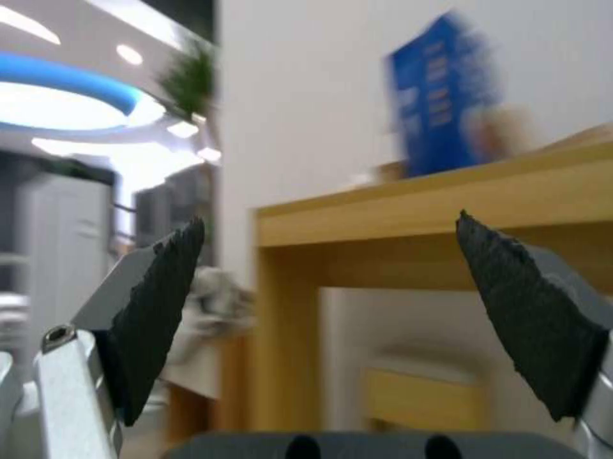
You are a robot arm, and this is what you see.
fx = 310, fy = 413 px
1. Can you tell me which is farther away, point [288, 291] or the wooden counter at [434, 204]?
point [288, 291]
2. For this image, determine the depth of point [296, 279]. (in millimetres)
1251 mm
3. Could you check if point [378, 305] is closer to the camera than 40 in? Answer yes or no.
no
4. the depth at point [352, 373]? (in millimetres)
1321 mm
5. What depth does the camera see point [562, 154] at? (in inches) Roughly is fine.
21 in
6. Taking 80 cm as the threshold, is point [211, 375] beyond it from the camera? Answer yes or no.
yes
